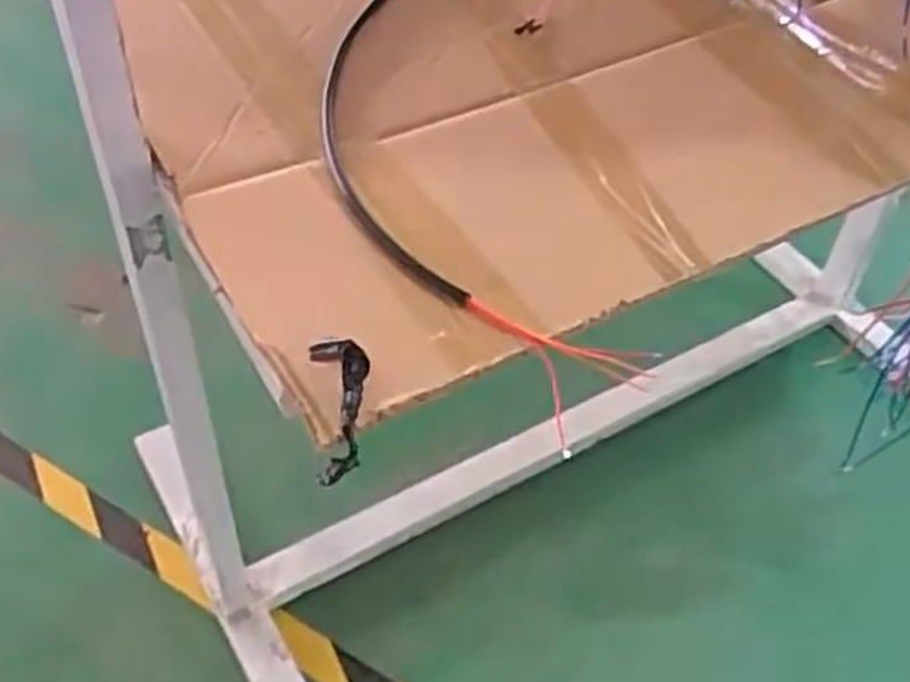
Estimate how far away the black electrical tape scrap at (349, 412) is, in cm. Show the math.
Edges: (326, 340), (339, 481)
Actual size ≈ 7.4 cm
Apparent size = √((339 − 326)² + (481 − 340)²) = 142 px
Focal length ≈ 980 px
Depth = focal length × actual size ÷ apparent size = 980 × 7.4 ÷ 142 = 51.1 cm
